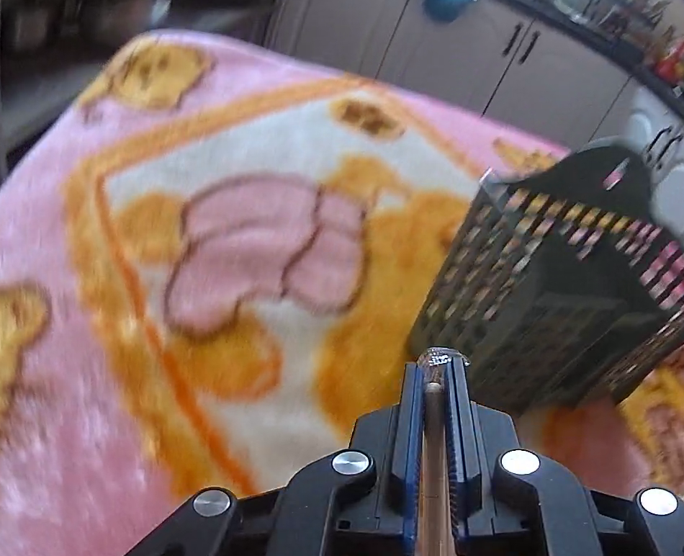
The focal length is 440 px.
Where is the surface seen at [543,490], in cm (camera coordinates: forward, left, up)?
(6.4, -3.3, -3.7)

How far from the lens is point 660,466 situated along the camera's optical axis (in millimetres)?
247

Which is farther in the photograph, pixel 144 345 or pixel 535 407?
pixel 535 407

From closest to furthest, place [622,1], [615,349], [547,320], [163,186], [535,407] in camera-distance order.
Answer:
[547,320]
[615,349]
[535,407]
[163,186]
[622,1]

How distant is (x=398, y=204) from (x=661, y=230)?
217 millimetres

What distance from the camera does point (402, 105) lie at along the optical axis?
21.45 inches

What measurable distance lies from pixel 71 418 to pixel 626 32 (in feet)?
6.970

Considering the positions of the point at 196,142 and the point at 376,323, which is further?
the point at 196,142

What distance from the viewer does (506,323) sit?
18.2 centimetres

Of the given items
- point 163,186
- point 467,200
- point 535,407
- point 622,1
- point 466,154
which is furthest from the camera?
point 622,1

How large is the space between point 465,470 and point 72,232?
0.285 metres

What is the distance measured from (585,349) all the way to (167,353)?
22.3 cm

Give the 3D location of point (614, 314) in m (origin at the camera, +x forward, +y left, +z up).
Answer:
(0.187, -0.132, -0.018)

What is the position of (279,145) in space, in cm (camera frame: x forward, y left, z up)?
(39.5, 6.0, 12.1)

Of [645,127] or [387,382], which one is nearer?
[387,382]

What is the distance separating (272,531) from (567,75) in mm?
1612

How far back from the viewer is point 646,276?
26.6 cm

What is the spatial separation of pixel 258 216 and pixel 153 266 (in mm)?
90

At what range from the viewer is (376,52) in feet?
4.601

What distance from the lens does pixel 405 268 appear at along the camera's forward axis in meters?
0.325

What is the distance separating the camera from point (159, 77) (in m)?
0.427

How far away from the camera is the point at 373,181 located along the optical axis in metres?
0.394

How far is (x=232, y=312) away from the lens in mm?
256
